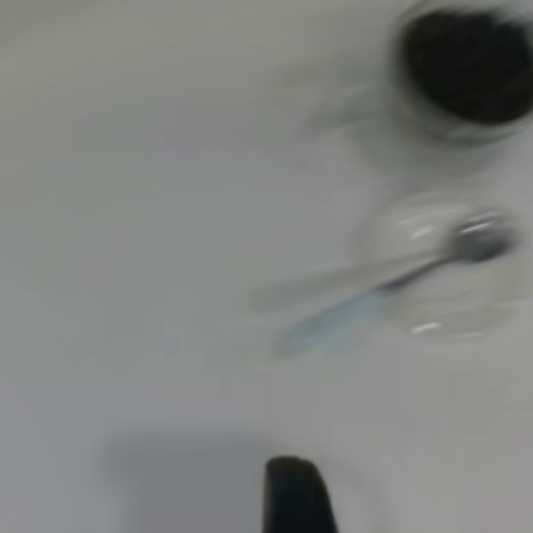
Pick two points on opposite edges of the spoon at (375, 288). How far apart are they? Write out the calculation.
Real size ≈ 14.0 cm
Opposite edges: (284, 334), (510, 223)
Size in pixels = √((510 - 284)² + (334 - 223)²) = 252 px
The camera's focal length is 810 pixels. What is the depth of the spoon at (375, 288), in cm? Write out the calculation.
Depth = focal length × real size / size in pixels = 810 × 14.0 / 252 = 45.0 cm
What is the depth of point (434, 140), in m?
0.470
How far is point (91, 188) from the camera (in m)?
0.485
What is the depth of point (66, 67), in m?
0.505
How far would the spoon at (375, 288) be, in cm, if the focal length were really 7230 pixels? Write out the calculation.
Depth = focal length × real size / size in pixels = 7230 × 14.0 / 252 = 401.7 cm
